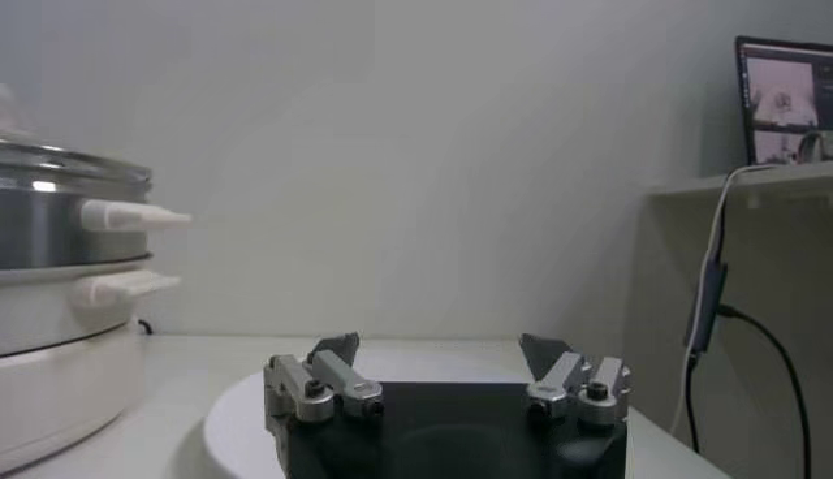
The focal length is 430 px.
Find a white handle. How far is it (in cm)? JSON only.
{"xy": [106, 215], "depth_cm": 32.6}
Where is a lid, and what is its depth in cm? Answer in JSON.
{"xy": [27, 155], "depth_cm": 29.3}
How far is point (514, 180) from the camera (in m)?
0.73
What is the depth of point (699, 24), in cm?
75.6
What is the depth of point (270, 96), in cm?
68.1
